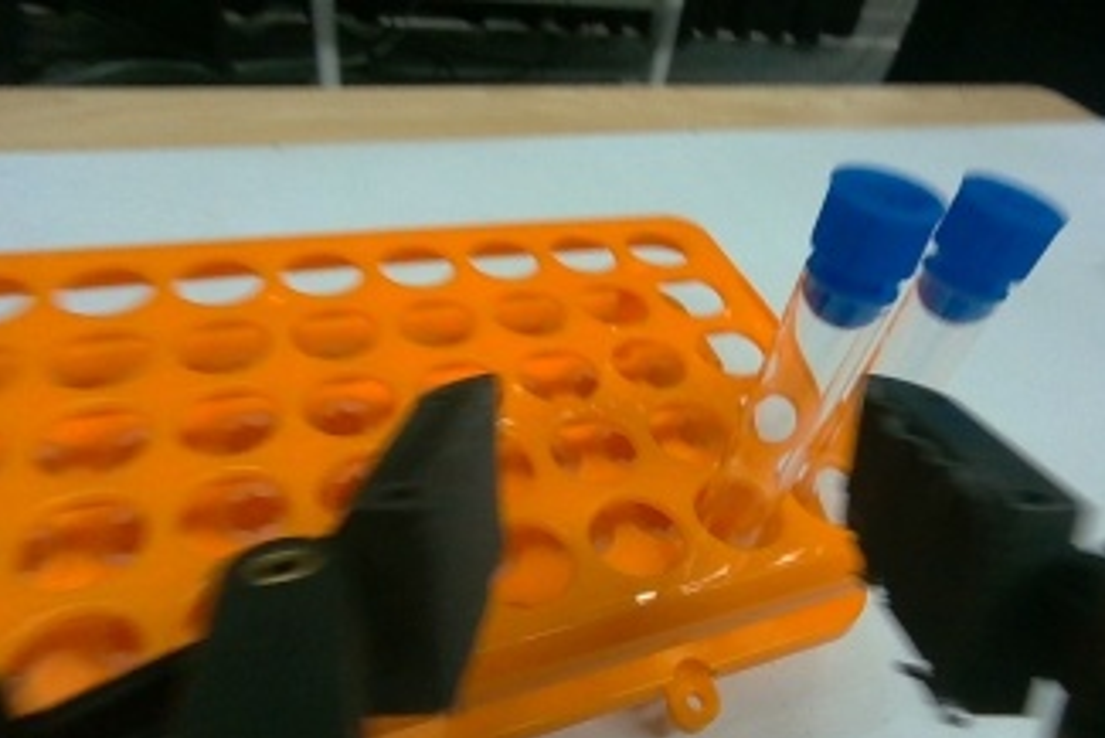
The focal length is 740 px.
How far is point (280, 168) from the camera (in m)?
0.29
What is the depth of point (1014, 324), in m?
0.30
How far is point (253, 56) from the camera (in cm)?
171.3
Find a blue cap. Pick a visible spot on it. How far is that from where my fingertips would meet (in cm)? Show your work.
Where the fingertips would meet: pixel (671, 457), depth ≈ 11.4 cm
Blue cap: pixel (882, 212), depth ≈ 9.7 cm
Forward = object depth − fingertip depth = 9.7 − 11.4 = -1.7 cm
Right of the fingertips ≈ 2.6 cm
Down from the fingertips ≈ -3.3 cm
Straight-line distance = √(forward² + right² + down²) = √((-1.7)² + 2.6² + (-3.3)²) = 4.5 cm
